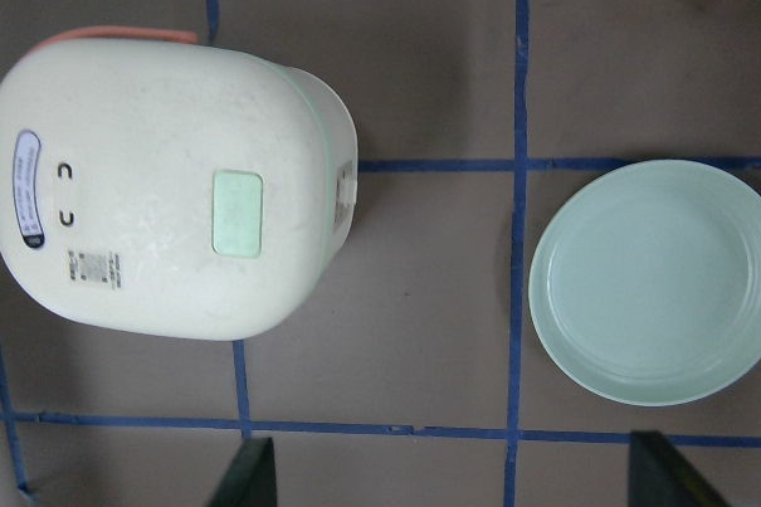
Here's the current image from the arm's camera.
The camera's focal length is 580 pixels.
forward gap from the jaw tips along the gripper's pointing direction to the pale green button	15 cm.
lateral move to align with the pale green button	Left 10 cm.
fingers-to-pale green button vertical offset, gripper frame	Up 7 cm.
